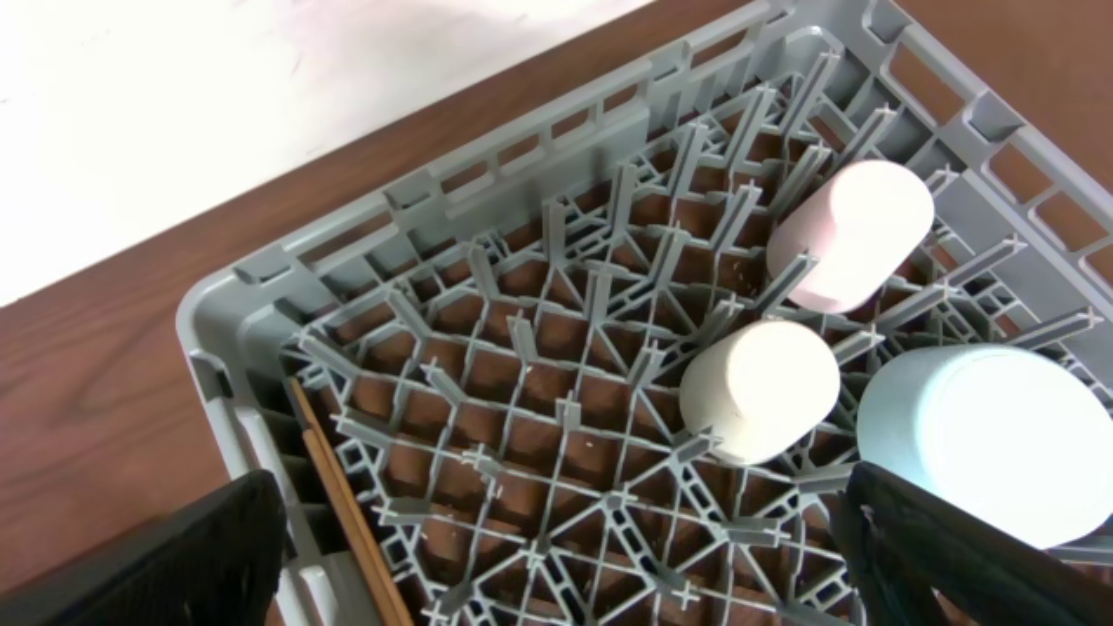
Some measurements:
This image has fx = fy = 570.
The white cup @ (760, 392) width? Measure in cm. 7.8 centimeters
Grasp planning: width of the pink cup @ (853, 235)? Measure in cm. 6.5 centimeters
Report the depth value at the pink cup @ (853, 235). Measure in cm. 31.0 centimeters
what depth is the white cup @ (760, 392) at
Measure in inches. 10.9 inches
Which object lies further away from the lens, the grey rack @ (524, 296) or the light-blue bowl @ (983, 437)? the grey rack
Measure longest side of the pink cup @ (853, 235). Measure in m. 0.102 meters
